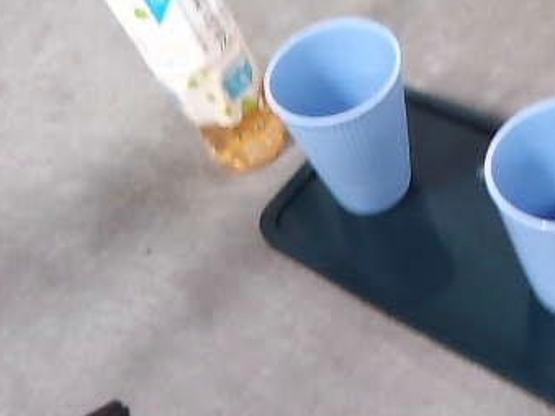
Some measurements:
<question>For point (107, 77) and point (272, 220), how much farther from the camera is the first? No need to be exact.</question>
<answer>7 inches</answer>
